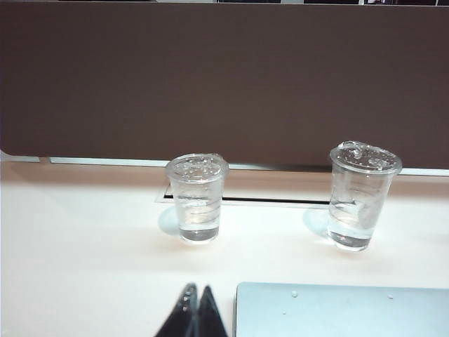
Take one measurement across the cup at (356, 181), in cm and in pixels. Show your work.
Real span ~ 15.7 cm
Edges: (331, 239), (372, 146)
Apparent span = sqrt((372 - 331)**2 + (239 - 146)**2) = 102 px
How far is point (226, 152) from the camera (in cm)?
71.9
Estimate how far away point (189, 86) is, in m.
0.648
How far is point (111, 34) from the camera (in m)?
0.608
